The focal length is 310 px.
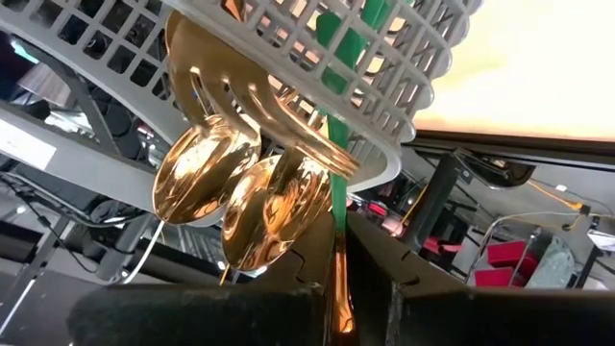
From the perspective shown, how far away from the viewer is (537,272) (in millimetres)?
3146

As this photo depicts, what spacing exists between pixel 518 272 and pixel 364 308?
12.873 feet

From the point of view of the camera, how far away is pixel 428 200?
215.0 centimetres

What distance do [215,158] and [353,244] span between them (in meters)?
0.073

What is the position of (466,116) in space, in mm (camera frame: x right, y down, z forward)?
(158, -60, 313)

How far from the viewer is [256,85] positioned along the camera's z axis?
0.101 m

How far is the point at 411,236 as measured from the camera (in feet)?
6.797

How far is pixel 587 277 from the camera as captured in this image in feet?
9.926

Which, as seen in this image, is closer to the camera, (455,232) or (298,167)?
(298,167)

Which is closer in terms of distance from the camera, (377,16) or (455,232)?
(377,16)

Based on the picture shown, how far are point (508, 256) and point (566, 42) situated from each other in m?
3.855

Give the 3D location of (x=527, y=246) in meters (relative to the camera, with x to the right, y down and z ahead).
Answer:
(2.304, 0.751, 3.268)

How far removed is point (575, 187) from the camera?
2369 mm

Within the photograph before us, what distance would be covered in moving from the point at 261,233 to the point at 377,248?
0.203 feet

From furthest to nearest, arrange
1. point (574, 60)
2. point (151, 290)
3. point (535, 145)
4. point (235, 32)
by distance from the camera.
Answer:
1. point (535, 145)
2. point (574, 60)
3. point (235, 32)
4. point (151, 290)

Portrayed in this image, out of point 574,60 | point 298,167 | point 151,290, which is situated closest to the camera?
point 151,290

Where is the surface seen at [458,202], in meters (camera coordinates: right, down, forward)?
(1.800, 0.321, 3.747)

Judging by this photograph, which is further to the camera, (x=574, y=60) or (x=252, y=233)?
(x=574, y=60)

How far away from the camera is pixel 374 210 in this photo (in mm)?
2432

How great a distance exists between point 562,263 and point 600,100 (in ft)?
12.932

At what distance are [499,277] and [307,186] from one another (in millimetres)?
3911

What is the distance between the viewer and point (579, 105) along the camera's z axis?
0.727 feet

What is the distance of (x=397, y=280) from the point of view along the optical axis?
0.062 m
